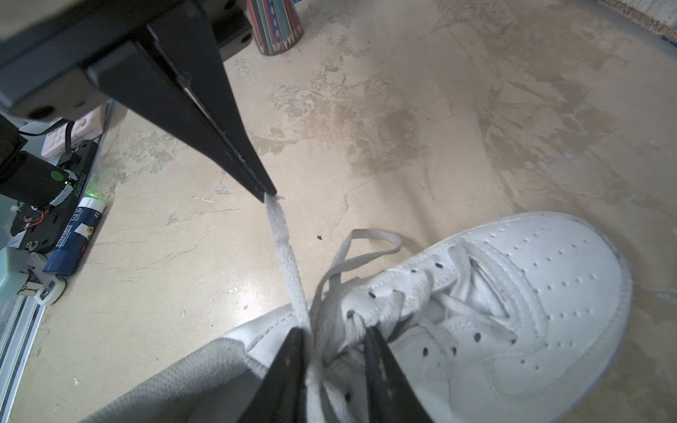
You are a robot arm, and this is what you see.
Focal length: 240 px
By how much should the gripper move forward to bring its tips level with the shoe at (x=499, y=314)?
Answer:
roughly 19 millimetres
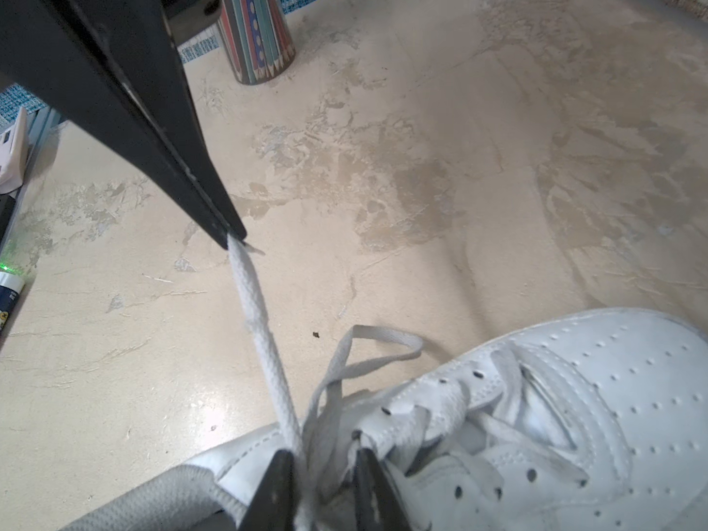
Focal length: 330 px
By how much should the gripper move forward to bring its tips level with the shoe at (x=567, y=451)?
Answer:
roughly 12 millimetres
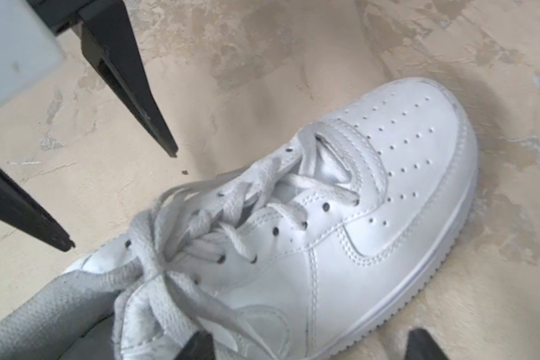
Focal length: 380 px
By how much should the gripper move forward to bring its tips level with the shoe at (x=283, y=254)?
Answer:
roughly 64 millimetres
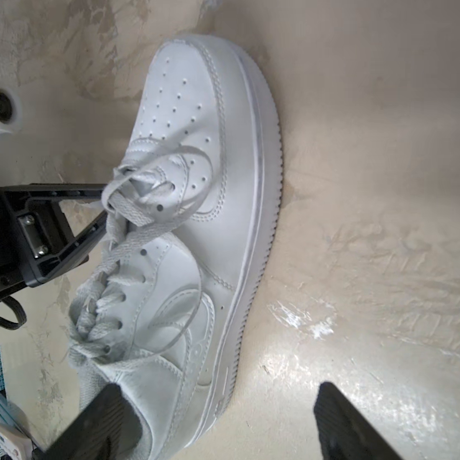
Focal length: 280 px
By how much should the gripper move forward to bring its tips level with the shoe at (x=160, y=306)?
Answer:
roughly 69 millimetres
